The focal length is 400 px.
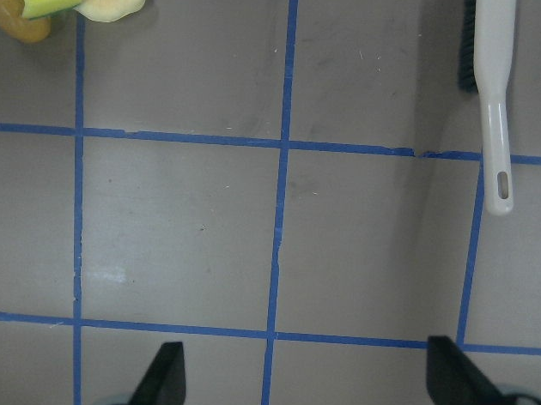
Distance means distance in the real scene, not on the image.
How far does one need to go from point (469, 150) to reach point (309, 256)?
0.740 feet

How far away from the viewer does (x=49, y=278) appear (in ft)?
1.628

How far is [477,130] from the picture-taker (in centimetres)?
46.3

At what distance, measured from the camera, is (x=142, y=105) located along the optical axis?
1.533 feet

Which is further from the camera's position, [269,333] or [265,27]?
[269,333]

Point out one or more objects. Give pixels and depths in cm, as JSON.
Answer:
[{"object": "beige hand brush", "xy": [495, 100], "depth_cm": 40.6}]

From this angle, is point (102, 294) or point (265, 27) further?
point (102, 294)

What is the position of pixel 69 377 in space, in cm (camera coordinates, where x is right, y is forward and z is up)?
(-26.0, 51.3, -22.6)

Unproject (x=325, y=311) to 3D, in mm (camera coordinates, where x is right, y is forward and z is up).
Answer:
(69, 495, -135)

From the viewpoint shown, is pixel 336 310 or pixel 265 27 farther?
pixel 336 310

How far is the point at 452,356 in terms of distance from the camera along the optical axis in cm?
12.7

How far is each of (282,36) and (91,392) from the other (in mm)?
505

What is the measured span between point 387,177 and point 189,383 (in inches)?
14.18

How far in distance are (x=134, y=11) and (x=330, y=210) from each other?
31.9 centimetres

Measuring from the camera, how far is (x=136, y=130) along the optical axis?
0.471 meters

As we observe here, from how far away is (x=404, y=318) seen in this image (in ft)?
1.622

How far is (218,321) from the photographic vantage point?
0.499 meters

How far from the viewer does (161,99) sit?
46.6cm
